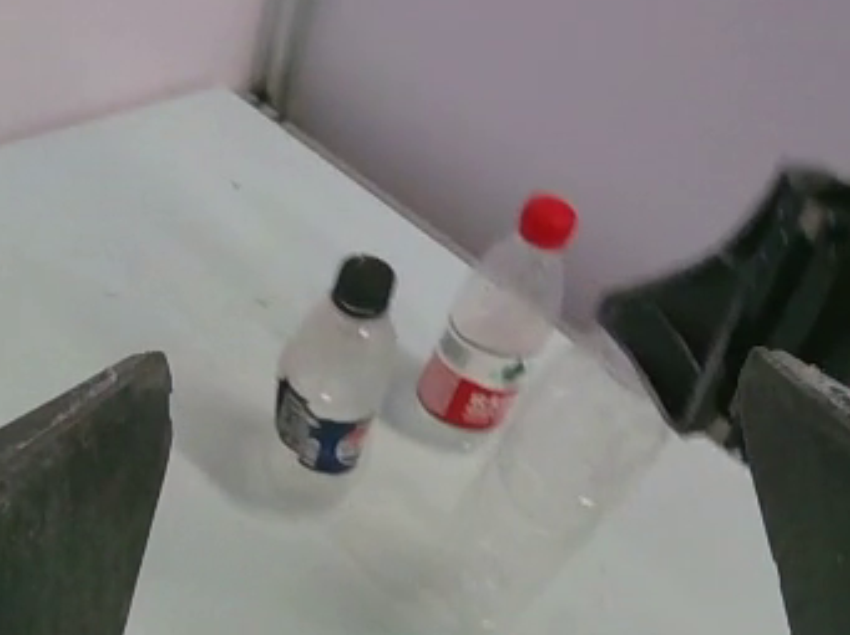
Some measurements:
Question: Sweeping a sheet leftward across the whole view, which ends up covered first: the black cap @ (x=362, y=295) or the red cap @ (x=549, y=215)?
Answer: the red cap

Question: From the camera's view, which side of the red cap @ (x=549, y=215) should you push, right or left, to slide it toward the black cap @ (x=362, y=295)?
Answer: right

